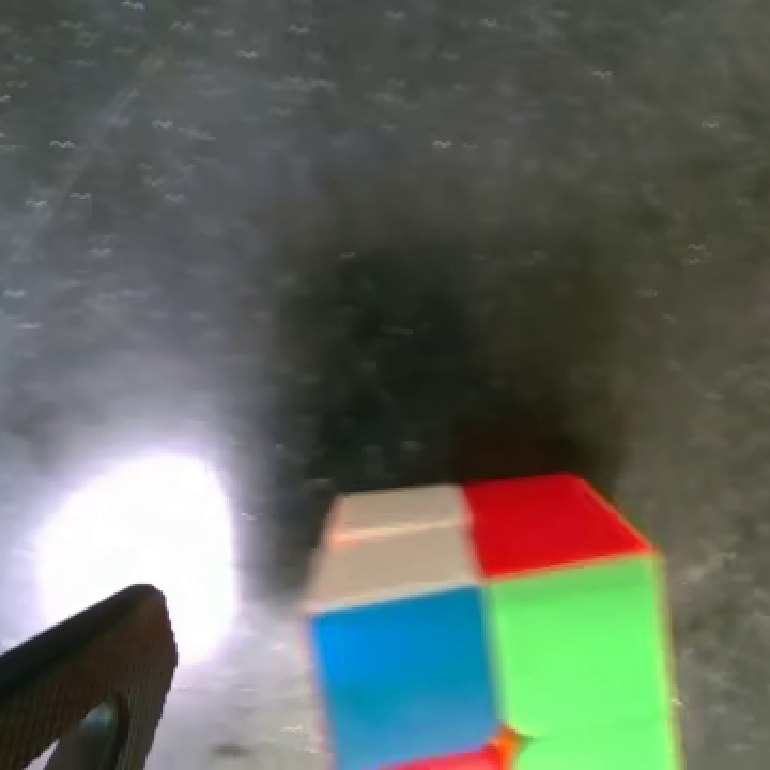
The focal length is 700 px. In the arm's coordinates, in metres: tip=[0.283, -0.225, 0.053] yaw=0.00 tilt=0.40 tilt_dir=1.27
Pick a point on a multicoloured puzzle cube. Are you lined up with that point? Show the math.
Multicoloured puzzle cube: pixel (493, 629)
Going straight down, the gripper lands at: (476, 595)
Offset right in the image: about 0.003 m
Offset up in the image: about -0.006 m
Image right, in the arm's axes = (cos(yaw), sin(yaw)) = (cos(0.00), sin(0.00)) = (1.000, 0.000)
Image up, in the arm's axes = (-sin(yaw), cos(yaw)) = (0.000, 1.000)
Move = offset right * image right + offset up * image up = 0.003 * (1.000, 0.000) + (-0.006) * (0.000, 1.000) = (0.003, -0.006) m
New position = tip + move = (0.283, -0.225) + (0.003, -0.006) = (0.286, -0.231) m
Distance to move = sqrt(0.003^2 + (-0.006)^2) = 0.007 m
Lined up (within 0.02 m)? 0.007 < 0.02, so yes
